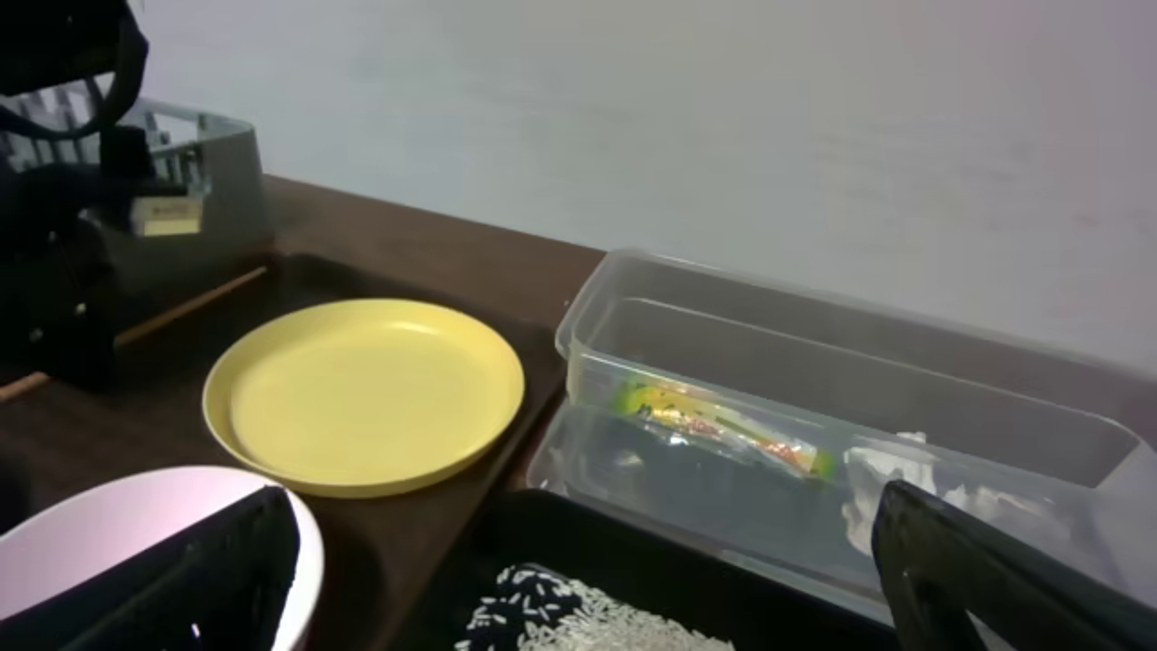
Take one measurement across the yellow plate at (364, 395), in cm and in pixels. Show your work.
Actual size ≈ 18.2 cm
Opposite edges: (203, 398), (521, 398)
Apparent size = 521 - 203 = 318 px
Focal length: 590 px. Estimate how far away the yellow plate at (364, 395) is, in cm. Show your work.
Distance from the camera = focal length · actual size / apparent size = 590 · 18.2 / 318 = 33.8 cm
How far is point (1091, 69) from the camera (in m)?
0.451
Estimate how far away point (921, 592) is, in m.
0.079
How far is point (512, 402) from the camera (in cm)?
36.7
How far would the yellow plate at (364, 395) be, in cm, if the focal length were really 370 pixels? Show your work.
Distance from the camera = focal length · actual size / apparent size = 370 · 18.2 / 318 = 21.2 cm
